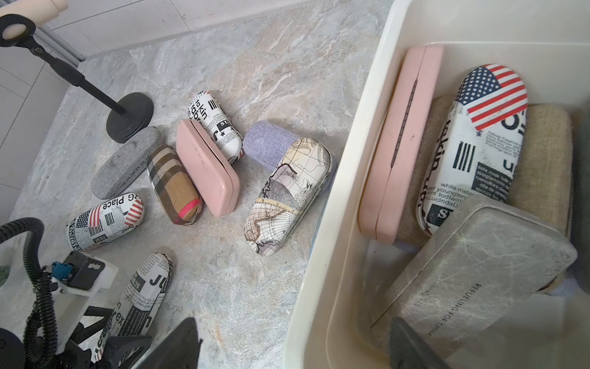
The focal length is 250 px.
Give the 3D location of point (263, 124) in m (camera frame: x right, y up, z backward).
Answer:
(-0.051, 0.088, -0.387)

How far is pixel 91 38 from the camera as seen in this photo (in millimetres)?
657

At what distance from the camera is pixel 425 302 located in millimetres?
200

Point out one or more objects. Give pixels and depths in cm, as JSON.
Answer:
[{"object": "cream storage box", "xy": [385, 50], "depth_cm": 19.3}]

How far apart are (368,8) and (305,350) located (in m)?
0.515

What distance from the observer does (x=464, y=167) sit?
211 mm

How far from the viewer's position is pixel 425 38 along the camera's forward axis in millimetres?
231

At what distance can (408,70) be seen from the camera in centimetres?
21.5

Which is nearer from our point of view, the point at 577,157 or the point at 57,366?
the point at 577,157

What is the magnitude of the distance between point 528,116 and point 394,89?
137mm

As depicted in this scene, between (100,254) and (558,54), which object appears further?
(100,254)

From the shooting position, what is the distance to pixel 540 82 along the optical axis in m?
0.235

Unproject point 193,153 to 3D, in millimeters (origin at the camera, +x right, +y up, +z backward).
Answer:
(-161, 45, -384)

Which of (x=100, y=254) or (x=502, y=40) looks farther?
(x=100, y=254)

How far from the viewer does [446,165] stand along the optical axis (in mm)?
214

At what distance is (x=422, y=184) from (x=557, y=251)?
0.097 m

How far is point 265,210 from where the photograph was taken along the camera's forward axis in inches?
12.82

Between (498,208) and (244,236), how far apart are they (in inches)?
11.78
